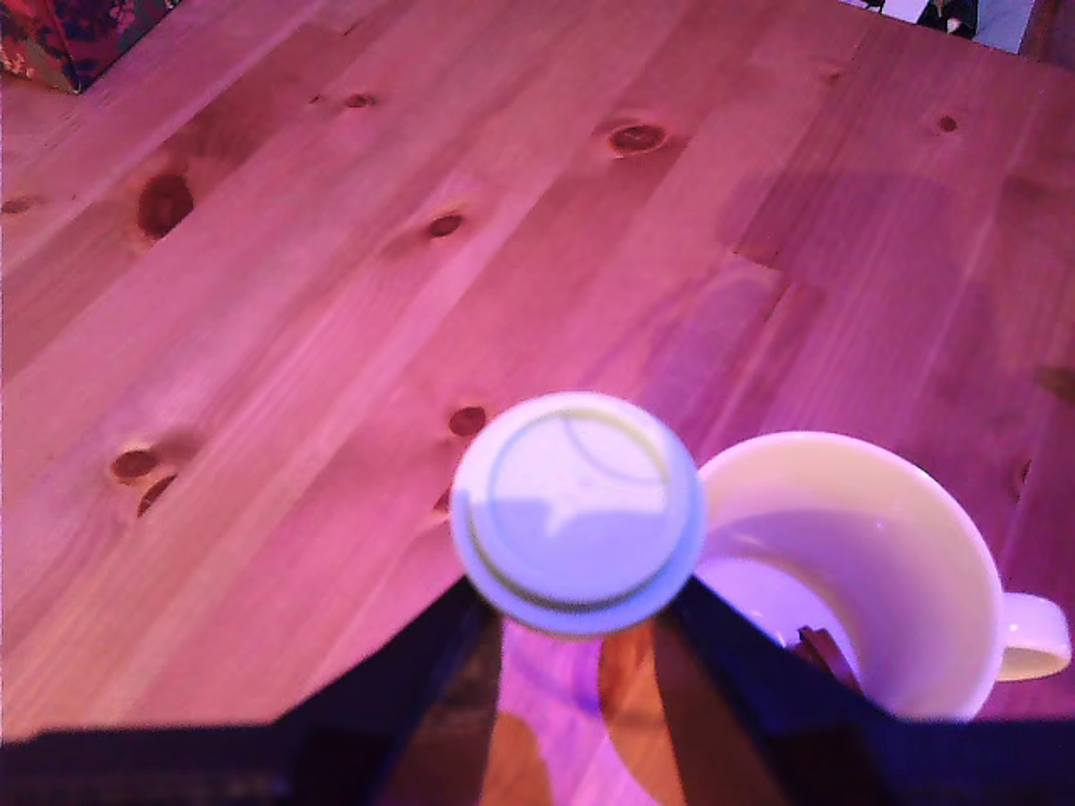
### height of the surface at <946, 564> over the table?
3 inches.

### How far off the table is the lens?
10 inches.

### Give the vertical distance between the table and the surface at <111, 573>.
0 inches.

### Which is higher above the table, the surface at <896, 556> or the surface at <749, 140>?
The surface at <896, 556>.

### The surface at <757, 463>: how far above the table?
3 inches.

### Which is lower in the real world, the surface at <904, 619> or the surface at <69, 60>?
The surface at <69, 60>.

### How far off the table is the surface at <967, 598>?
3 inches.

